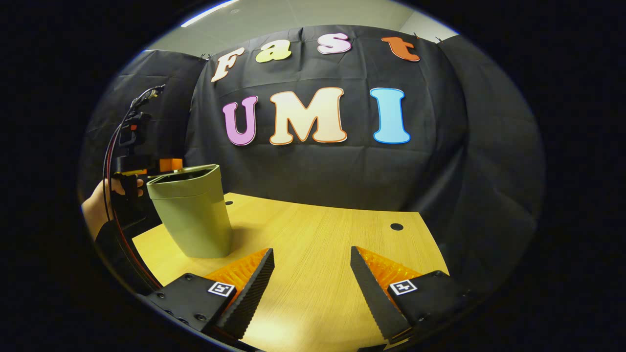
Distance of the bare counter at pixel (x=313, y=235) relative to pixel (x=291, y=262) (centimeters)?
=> 16.9 cm
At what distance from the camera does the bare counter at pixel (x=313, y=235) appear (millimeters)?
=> 563 mm
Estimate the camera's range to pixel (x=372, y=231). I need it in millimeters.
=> 566 mm
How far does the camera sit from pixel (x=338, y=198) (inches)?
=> 29.9 in
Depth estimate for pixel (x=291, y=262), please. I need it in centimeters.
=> 41.4 cm
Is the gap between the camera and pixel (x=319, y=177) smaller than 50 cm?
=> No
